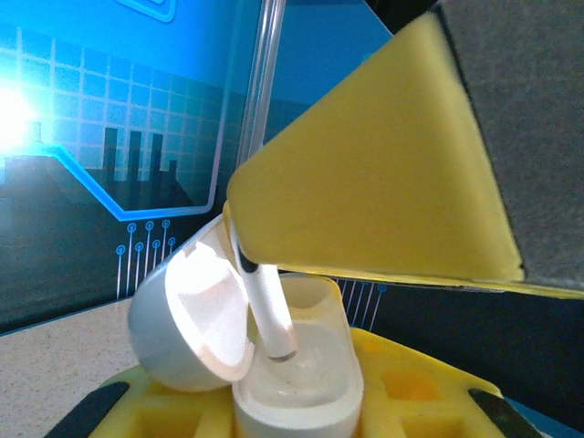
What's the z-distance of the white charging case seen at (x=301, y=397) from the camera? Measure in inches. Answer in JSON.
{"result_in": 2}

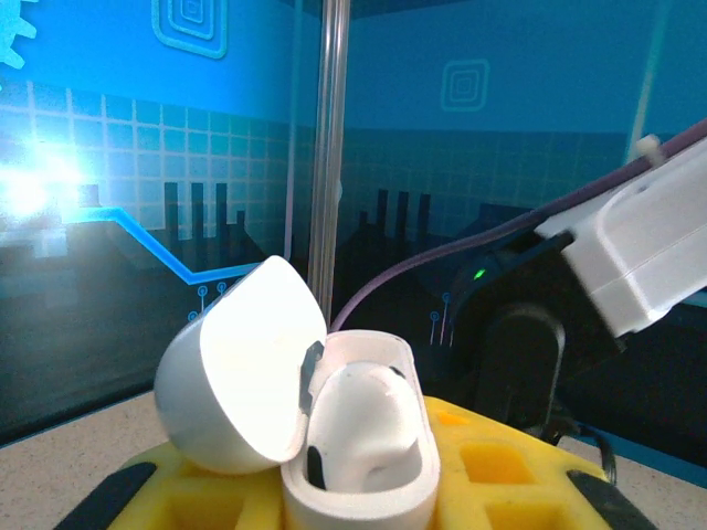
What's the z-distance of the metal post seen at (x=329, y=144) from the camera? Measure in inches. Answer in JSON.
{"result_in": 32}

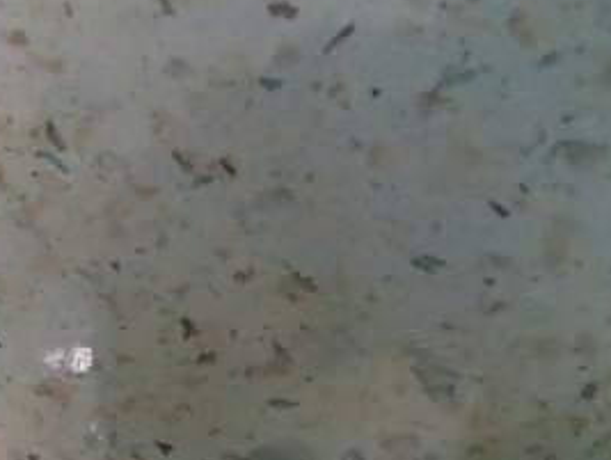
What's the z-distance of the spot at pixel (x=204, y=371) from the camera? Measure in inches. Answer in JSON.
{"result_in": 3}

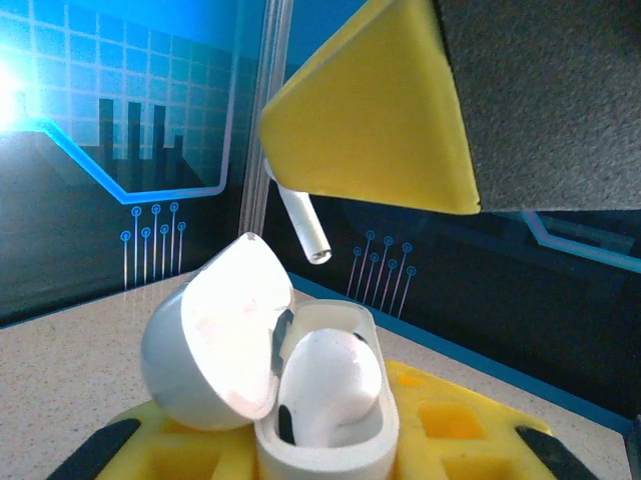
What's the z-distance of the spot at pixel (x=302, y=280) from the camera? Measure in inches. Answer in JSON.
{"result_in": 32}

